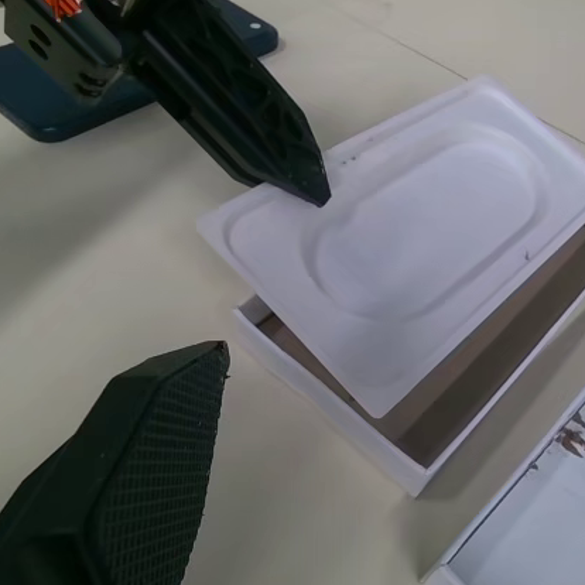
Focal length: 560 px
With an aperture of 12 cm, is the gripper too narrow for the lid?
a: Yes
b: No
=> b
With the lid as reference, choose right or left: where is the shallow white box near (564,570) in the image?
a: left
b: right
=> b
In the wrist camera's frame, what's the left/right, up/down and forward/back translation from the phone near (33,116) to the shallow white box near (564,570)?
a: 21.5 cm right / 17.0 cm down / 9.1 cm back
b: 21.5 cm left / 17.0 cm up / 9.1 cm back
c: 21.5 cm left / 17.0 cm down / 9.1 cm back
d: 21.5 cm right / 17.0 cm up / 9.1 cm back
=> a
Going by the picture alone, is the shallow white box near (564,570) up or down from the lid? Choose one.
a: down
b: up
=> a
